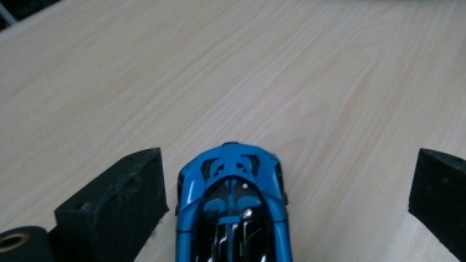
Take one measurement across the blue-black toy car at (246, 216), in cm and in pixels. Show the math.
Physical span ≈ 6.1 cm
Opposite edges: (178, 216), (286, 216)
Apparent span = 286 − 178 = 108 px
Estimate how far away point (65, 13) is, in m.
0.333
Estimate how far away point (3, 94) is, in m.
0.258
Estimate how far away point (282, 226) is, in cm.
14.9
